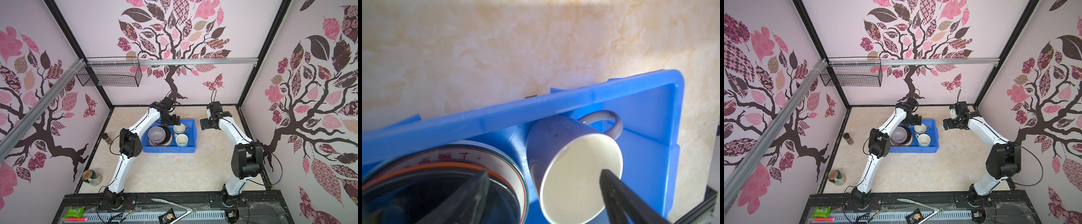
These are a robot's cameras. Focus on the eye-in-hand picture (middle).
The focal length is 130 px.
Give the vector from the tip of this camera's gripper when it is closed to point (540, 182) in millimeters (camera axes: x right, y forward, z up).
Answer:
(-1, 11, -7)

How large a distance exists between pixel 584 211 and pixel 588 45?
201 mm

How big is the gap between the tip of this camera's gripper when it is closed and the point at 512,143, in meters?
0.097

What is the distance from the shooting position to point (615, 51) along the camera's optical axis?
20.8 cm

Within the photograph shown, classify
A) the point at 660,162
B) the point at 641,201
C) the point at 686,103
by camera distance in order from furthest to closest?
the point at 686,103
the point at 660,162
the point at 641,201

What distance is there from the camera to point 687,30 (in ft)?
0.830

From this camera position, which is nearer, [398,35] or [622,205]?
[622,205]

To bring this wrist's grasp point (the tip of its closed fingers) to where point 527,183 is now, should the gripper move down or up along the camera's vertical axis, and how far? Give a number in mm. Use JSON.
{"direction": "down", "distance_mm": 63}

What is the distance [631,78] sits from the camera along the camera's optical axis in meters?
0.109

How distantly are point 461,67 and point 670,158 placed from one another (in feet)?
0.860

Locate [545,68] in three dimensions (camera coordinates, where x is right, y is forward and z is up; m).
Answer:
(0.005, 0.178, 0.052)

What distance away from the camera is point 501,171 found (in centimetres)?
14.9

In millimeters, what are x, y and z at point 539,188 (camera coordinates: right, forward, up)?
(-2, 104, -63)

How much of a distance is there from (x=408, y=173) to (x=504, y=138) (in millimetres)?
94

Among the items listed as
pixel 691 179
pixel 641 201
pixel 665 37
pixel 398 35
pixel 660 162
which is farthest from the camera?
pixel 691 179

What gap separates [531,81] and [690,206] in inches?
24.93

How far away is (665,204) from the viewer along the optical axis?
6.35 inches

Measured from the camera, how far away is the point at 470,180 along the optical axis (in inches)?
3.12

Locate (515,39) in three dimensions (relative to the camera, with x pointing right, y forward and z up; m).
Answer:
(-0.034, 0.159, 0.081)

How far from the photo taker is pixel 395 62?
0.128m

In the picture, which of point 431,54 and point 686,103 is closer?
point 431,54

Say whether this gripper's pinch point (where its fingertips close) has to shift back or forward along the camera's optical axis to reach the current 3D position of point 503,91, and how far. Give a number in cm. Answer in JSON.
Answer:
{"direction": "forward", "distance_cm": 7.2}

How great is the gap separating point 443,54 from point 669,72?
0.231 m

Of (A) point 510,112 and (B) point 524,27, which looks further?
(B) point 524,27

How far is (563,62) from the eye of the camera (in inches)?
7.26

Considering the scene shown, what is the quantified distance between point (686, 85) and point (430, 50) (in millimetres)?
474

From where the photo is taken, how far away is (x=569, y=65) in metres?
0.188
